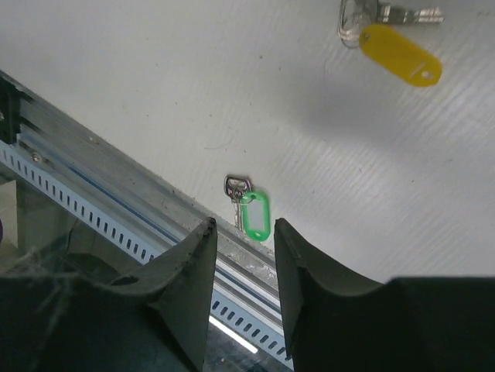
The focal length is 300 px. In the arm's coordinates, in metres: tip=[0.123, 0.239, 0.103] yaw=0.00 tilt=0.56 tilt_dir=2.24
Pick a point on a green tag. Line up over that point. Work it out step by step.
Green tag: pixel (255, 204)
Going straight down, the gripper lands at: (290, 163)
Offset right in the image ≈ -0.026 m
Offset up in the image ≈ -0.039 m
Image right, in the arm's axes = (cos(yaw), sin(yaw)) = (cos(0.00), sin(0.00)) = (1.000, 0.000)
Image up, in the arm's axes = (-sin(yaw), cos(yaw)) = (0.000, 1.000)
Move = offset right × image right + offset up × image up = -0.026 × (1.000, 0.000) + (-0.039) × (0.000, 1.000) = (-0.026, -0.039) m
New position = tip + move = (0.123, 0.239) + (-0.026, -0.039) = (0.097, 0.200) m
Length of the move = √((-0.026)² + (-0.039)²) = 0.047 m
Already lined up (within 0.02 m)? 0.047 ≥ 0.02, so no
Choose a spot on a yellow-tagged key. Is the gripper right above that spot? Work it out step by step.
Yellow-tagged key: pixel (407, 61)
Going straight down, the gripper lands at: (290, 163)
Offset right in the image ≈ 0.064 m
Offset up in the image ≈ 0.073 m
Image right, in the arm's axes = (cos(yaw), sin(yaw)) = (cos(0.00), sin(0.00)) = (1.000, 0.000)
Image up, in the arm's axes = (-sin(yaw), cos(yaw)) = (0.000, 1.000)
Move = offset right × image right + offset up × image up = 0.064 × (1.000, 0.000) + 0.073 × (0.000, 1.000) = (0.064, 0.073) m
New position = tip + move = (0.123, 0.239) + (0.064, 0.073) = (0.187, 0.312) m
Length of the move = √(0.064² + 0.073²) = 0.097 m
Lined up (within 0.02 m)? 0.097 ≥ 0.02, so no
